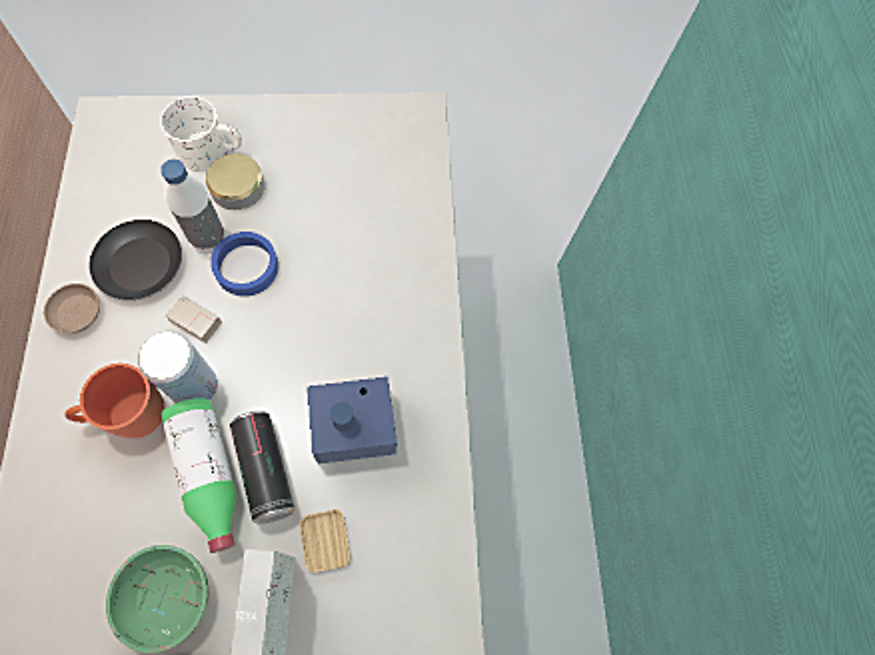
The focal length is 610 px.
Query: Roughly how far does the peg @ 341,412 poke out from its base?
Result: Around 3.7 centimetres.
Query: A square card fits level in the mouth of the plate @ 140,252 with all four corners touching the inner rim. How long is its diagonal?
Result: Around 13.1 centimetres.
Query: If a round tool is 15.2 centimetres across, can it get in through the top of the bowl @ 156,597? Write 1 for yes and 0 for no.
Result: 0
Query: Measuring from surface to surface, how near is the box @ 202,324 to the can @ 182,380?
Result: Around 3.0 centimetres.
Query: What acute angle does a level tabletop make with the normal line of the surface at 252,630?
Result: Around 89 deg.
